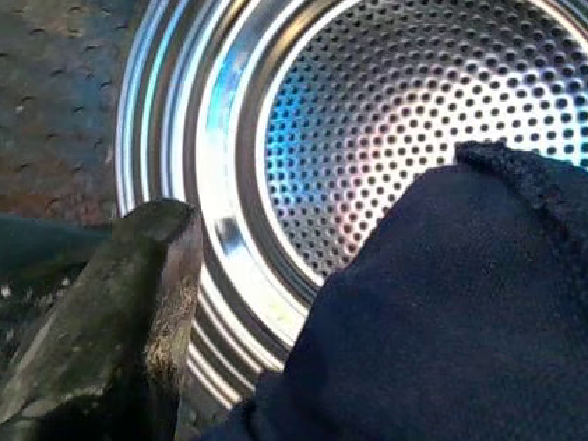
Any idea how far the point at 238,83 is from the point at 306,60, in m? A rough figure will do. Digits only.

0.07

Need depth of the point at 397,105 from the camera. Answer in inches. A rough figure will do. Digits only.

20

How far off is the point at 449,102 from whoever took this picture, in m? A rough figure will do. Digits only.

0.50

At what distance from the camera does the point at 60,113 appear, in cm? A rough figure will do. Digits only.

44

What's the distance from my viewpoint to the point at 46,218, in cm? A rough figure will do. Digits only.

44

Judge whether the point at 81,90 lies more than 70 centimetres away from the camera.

No.

